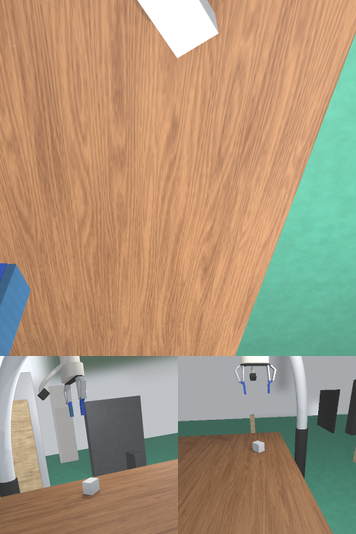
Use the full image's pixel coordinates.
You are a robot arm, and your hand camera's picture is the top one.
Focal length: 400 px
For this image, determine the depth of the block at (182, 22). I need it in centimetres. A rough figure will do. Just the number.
29
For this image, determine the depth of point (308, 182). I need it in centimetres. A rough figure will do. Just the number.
125
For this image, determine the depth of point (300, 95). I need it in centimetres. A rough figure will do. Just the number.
38
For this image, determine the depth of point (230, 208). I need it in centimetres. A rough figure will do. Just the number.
48
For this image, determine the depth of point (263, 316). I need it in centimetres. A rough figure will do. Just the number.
177
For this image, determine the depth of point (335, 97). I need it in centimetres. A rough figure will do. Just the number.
105
